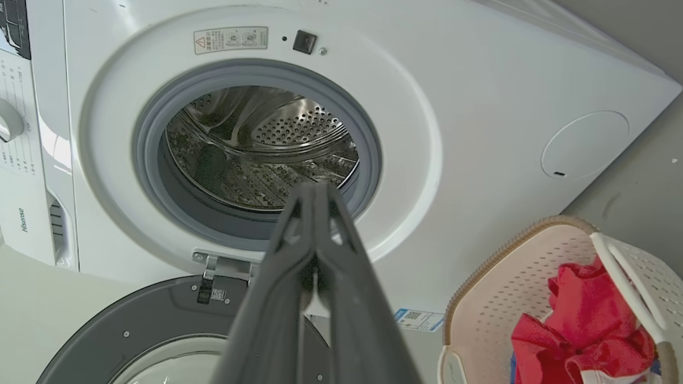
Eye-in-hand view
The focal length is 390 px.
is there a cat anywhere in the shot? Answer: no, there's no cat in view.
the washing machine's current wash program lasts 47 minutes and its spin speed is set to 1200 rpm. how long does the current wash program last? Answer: it lasts 47 minutes.
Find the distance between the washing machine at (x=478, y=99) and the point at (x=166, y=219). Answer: My estimate is 18.8 in.
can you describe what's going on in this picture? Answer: a white front-loading appliance sits with its round door hanging open, showing a shiny metal drum inside. a pale basket with red fabric in it is off to the lower right, and dark gripper fingers reach in from the bottom. the whole view looks turned on its side.
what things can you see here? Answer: washing machine, open door, metal drum, laundry basket, red cloth, gripper fingers
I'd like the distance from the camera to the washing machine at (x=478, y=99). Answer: I'd say 18.4 in.
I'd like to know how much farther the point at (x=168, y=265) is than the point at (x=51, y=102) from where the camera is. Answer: Just about 8.6 in.
